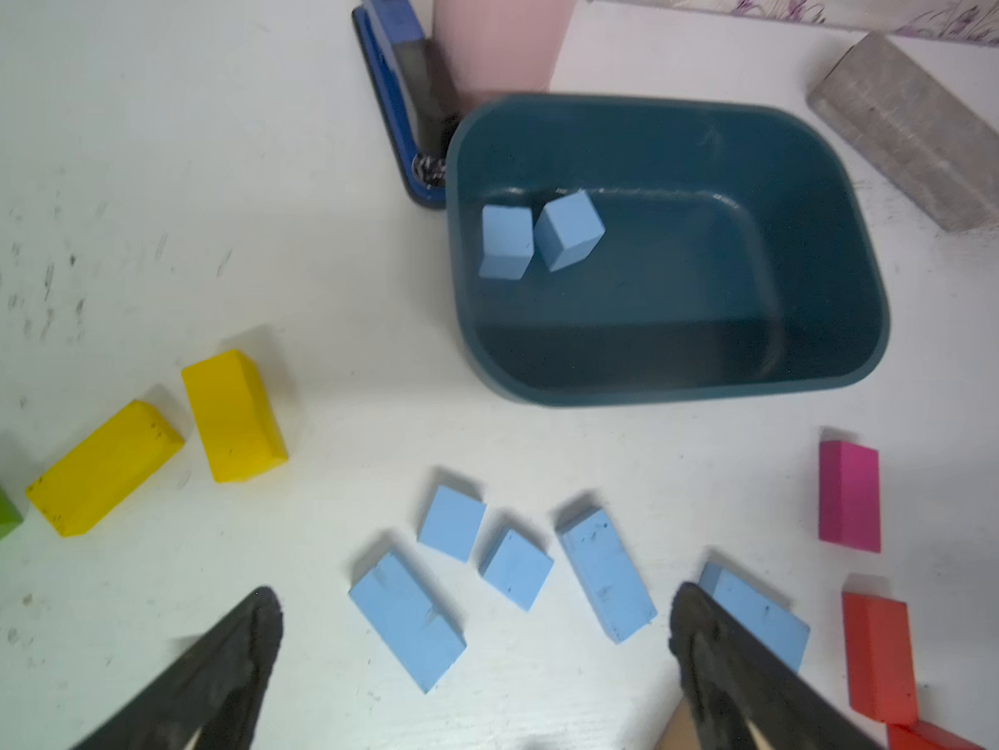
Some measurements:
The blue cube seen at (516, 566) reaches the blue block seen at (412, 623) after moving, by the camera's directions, 5 cm to the left, 2 cm down and 1 cm back.
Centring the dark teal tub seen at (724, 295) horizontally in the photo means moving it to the left.
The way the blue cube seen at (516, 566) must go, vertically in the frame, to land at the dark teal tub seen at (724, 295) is up.
